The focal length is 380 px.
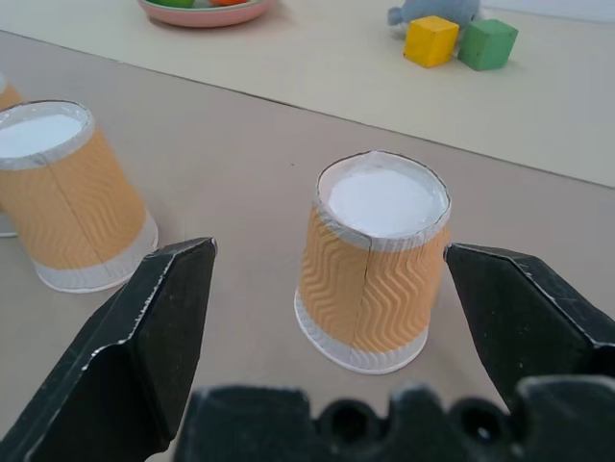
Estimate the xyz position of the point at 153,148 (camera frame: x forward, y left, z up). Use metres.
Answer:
(0.305, 0.120, 0.063)

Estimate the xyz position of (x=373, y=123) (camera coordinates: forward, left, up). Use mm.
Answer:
(336, -63, 91)

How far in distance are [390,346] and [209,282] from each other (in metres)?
0.101

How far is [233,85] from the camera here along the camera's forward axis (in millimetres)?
384

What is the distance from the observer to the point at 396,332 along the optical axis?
16.0 centimetres

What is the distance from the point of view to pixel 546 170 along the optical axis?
291mm

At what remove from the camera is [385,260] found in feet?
0.443

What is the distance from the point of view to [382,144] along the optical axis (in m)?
0.312

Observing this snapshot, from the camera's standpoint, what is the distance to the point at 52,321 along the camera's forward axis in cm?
19.3

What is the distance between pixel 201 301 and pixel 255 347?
105mm

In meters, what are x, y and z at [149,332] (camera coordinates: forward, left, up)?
(0.061, 0.025, -0.017)

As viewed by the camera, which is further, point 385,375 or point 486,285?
point 385,375

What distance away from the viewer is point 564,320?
62 millimetres

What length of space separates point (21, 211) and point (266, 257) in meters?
0.125

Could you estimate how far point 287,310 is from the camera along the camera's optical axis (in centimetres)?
20.1

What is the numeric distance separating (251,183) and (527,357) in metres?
0.227

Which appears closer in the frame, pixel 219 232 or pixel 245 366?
pixel 245 366

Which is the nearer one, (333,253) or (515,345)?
(515,345)

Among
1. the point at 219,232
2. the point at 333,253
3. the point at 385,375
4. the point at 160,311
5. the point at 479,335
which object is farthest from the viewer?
the point at 219,232

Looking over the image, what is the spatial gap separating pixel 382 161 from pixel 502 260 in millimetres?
90

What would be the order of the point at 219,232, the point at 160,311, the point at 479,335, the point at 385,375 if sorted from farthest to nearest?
the point at 219,232 > the point at 385,375 > the point at 479,335 > the point at 160,311

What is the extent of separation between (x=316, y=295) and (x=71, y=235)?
0.418 ft

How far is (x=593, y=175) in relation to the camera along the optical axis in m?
0.288
